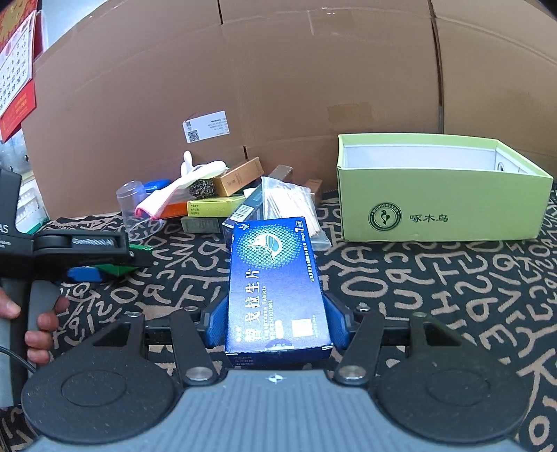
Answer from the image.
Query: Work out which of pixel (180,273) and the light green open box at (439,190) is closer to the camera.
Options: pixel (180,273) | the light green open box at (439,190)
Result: the light green open box at (439,190)
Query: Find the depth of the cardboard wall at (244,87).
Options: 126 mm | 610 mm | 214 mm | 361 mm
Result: 361 mm
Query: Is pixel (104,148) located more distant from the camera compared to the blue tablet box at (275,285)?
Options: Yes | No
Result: Yes
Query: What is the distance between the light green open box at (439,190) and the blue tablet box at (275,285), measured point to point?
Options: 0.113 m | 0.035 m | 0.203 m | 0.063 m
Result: 0.203 m
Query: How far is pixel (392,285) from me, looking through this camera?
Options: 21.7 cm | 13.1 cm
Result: 21.7 cm
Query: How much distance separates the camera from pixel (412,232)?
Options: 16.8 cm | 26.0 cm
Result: 26.0 cm
